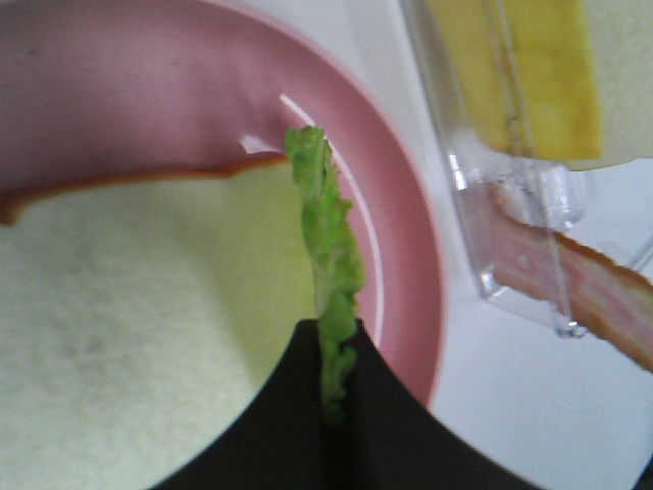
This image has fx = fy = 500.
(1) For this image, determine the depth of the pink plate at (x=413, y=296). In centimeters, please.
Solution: 21.5cm.
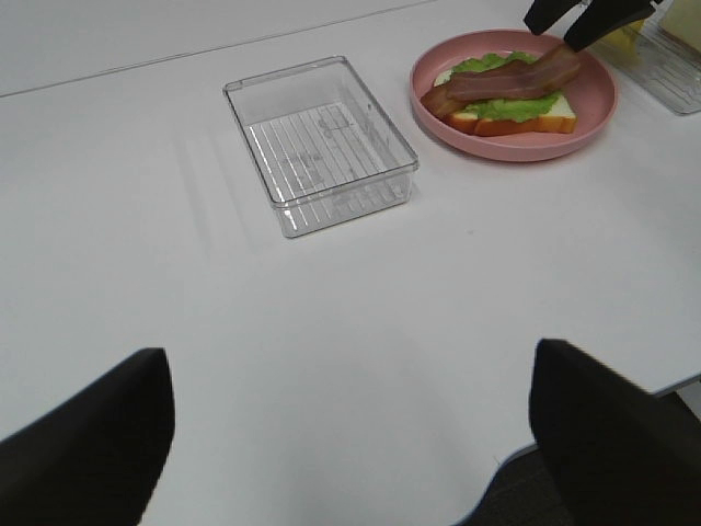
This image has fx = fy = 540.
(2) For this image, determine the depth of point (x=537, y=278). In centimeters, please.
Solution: 43.9cm.
